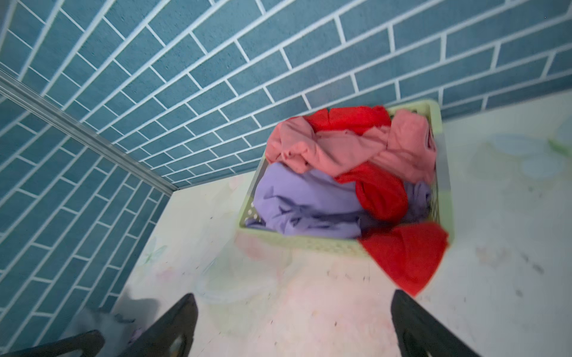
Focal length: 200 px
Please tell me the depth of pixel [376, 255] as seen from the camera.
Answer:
0.212 m
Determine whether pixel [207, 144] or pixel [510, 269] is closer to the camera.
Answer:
pixel [510, 269]
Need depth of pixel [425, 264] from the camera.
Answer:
0.183 m
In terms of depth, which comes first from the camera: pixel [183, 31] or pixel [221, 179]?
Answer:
pixel [183, 31]
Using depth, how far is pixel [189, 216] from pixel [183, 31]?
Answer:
0.434 m
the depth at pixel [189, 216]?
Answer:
0.591 m
